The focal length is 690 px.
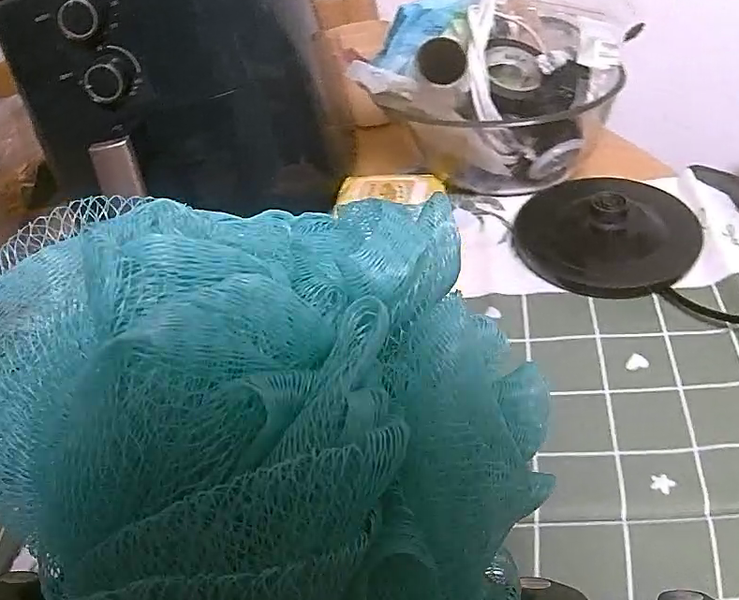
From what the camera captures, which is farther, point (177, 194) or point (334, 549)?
point (177, 194)

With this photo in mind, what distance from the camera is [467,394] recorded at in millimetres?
84

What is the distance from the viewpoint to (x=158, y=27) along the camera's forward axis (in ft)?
1.560

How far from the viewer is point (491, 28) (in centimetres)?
54.5

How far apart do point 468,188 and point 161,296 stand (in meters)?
0.552

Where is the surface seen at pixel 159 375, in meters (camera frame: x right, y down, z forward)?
(-0.023, 0.008, 0.074)

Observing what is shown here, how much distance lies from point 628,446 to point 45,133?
51.2 cm

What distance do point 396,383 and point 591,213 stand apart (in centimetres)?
48.2

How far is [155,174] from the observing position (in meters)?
0.545

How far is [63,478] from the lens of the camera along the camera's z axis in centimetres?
7.4

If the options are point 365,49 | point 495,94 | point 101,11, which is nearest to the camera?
point 101,11

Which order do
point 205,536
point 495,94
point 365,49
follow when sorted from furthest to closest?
point 365,49, point 495,94, point 205,536

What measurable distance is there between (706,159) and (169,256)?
911 mm

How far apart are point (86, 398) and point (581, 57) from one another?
0.546m

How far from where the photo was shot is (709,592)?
0.301 m

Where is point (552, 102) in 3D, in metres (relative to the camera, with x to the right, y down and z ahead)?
(0.143, -0.154, 0.520)

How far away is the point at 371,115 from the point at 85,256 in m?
0.693

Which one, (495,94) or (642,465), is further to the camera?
(495,94)

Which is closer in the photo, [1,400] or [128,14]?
[1,400]

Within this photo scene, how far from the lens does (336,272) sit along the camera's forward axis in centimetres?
8.7

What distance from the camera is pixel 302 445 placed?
0.074 meters

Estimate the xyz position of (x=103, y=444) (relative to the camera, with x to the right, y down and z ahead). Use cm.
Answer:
(-3.0, 1.6, 7.3)

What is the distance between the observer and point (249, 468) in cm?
7.3
